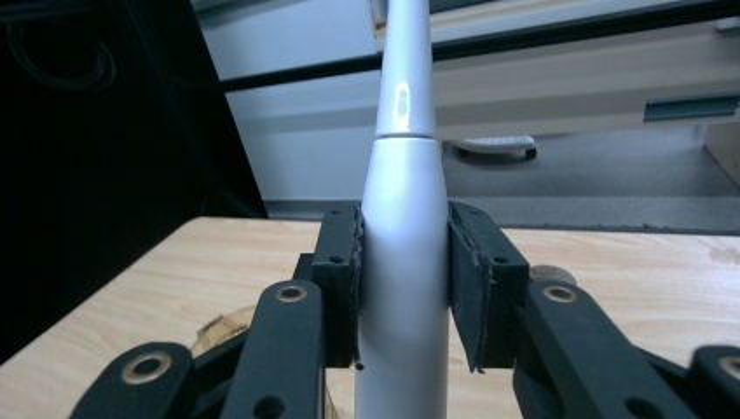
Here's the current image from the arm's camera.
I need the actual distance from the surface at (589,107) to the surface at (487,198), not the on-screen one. 0.503 m
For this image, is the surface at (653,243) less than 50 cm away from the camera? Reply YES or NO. YES
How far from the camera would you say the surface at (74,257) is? 1.183 m
